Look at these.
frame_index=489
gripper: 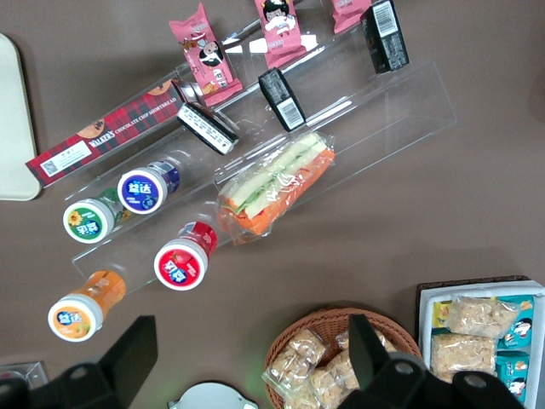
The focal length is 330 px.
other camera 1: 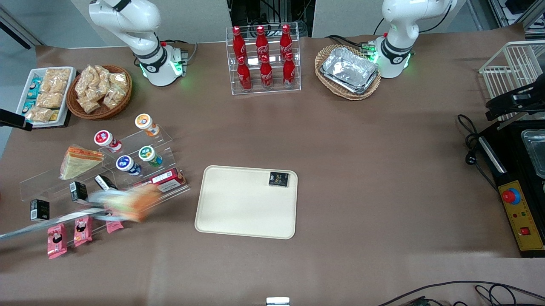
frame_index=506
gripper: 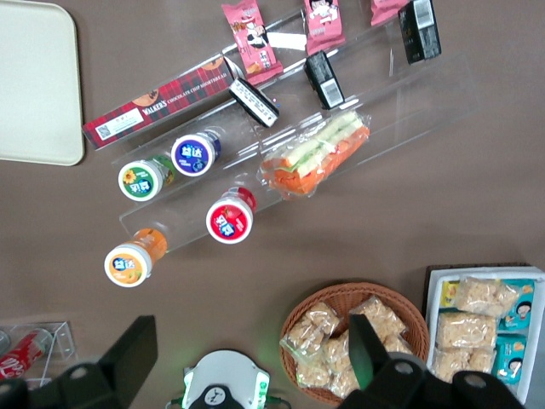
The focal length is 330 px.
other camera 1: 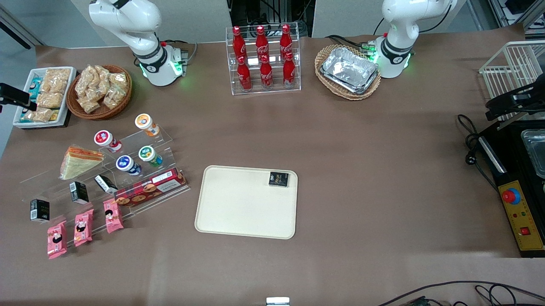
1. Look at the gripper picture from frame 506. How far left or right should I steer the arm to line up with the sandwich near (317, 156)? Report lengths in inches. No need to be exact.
2 in to the right
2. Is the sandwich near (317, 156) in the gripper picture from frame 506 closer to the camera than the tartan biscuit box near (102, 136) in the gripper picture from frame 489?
Yes
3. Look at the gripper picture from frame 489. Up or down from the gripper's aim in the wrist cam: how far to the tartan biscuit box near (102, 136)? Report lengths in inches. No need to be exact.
4 in up
